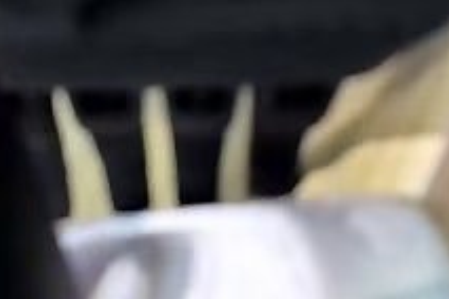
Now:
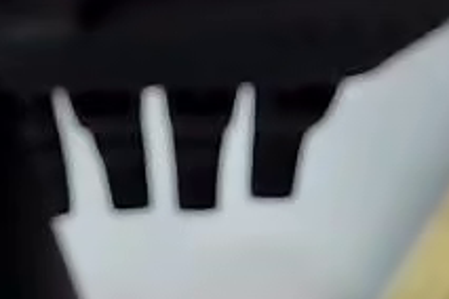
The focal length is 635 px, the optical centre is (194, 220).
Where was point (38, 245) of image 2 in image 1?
on the gripper
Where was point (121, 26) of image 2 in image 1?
on the gripper
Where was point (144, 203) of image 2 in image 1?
on the gripper
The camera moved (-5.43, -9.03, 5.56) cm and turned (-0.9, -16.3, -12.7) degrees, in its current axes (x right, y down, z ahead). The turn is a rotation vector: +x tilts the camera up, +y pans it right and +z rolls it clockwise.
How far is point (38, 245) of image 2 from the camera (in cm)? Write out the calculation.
In image 1: it moves with the camera, so can't triangulate
Depth ≈ 7.0 cm
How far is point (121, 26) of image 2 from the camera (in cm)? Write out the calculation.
In image 1: it moves with the camera, so can't triangulate
Depth ≈ 6.0 cm
